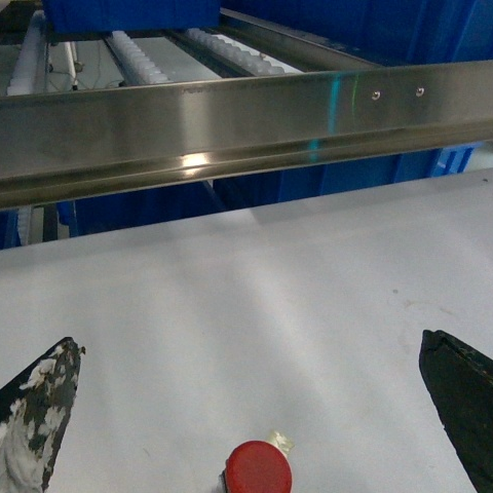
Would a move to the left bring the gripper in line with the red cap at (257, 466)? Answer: no
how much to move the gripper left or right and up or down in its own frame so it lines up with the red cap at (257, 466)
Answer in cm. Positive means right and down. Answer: [1.5, 15.2]
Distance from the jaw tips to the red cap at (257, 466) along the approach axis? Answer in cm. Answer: 6.3
